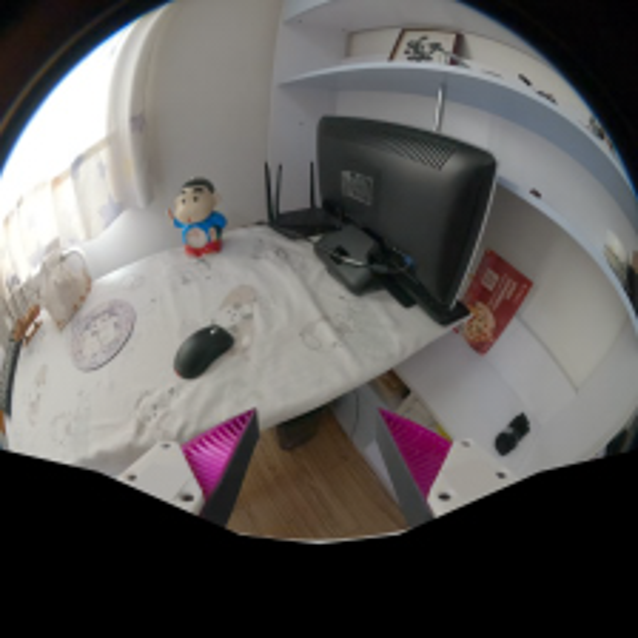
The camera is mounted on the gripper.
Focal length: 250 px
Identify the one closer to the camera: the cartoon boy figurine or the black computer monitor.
black computer monitor
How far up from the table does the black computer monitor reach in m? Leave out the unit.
0.379
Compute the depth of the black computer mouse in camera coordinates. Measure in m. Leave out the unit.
0.413
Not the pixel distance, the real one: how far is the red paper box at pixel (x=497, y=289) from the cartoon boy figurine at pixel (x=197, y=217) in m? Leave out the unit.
0.824
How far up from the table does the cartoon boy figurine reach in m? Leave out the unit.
0.206
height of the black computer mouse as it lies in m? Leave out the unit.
0.028
